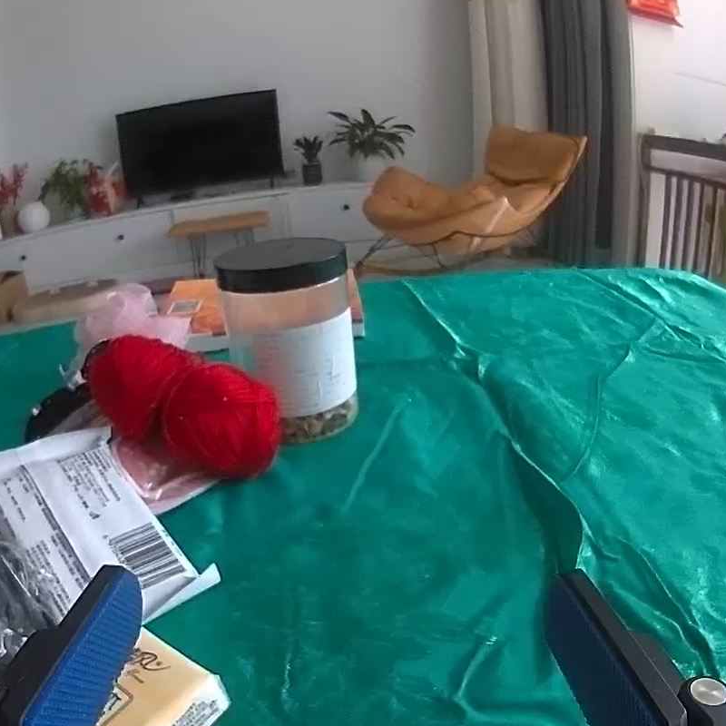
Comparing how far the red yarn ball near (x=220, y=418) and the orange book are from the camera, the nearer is the red yarn ball.
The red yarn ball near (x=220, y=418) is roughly 6.8 centimeters across.
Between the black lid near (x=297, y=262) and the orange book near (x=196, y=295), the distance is 30.3 centimeters.
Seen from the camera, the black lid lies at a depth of 30.5 centimeters.
